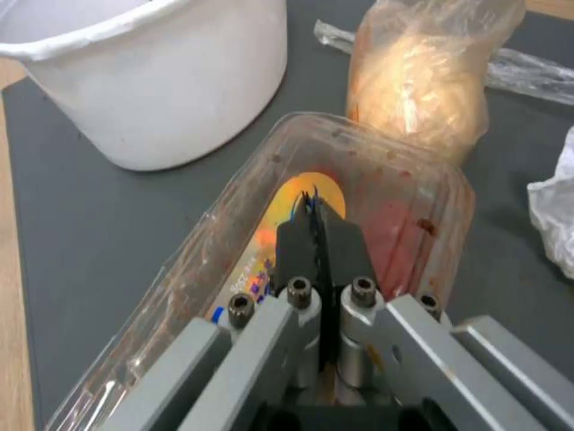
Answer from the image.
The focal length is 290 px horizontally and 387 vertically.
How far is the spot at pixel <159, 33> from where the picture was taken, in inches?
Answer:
6.0 inches
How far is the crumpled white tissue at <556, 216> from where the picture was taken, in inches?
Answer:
4.7 inches
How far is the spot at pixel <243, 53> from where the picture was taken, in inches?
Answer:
7.8 inches
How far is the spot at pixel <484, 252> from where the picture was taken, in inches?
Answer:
5.6 inches
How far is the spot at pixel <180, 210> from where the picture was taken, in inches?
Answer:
7.7 inches
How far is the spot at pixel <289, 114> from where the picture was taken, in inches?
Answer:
8.5 inches
